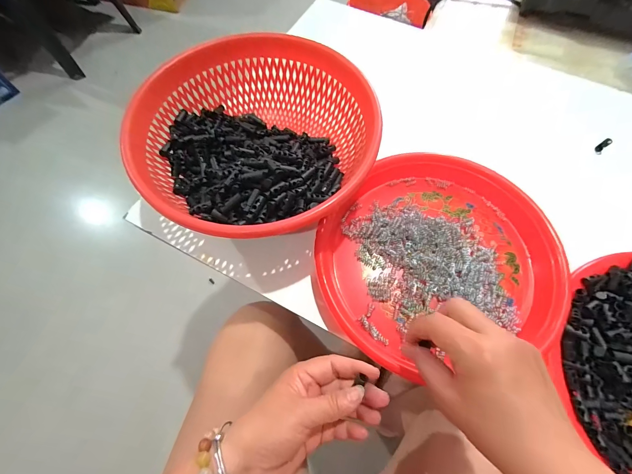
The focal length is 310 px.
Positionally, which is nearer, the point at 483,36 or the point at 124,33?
the point at 483,36

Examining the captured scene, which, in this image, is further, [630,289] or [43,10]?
[43,10]

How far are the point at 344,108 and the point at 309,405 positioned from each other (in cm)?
31.9

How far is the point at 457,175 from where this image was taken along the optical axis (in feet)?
1.24

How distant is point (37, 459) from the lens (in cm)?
57.7

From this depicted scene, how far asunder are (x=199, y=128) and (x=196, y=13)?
1467 millimetres

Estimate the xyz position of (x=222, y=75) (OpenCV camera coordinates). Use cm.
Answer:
(-11.7, -20.2, 38.2)

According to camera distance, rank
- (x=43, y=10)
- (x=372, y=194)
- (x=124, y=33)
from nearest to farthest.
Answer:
(x=372, y=194), (x=43, y=10), (x=124, y=33)

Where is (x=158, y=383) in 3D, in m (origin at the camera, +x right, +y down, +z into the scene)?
(-0.394, 0.366, 0.764)

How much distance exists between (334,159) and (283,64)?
13.8 cm

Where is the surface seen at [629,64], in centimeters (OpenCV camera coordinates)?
(51.3, -28.4, 50.0)

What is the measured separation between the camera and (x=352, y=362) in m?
0.27

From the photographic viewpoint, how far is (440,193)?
1.243 ft

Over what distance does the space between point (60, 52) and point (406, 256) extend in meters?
1.50

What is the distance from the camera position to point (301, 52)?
36.3 cm

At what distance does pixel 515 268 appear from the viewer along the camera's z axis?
33.8 cm

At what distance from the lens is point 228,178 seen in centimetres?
29.8

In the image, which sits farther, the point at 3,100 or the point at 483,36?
the point at 3,100

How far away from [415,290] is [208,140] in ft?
0.94

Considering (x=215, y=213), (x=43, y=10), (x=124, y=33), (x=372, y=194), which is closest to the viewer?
(x=215, y=213)

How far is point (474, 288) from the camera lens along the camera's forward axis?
1.048 ft

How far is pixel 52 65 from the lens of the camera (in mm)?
1139
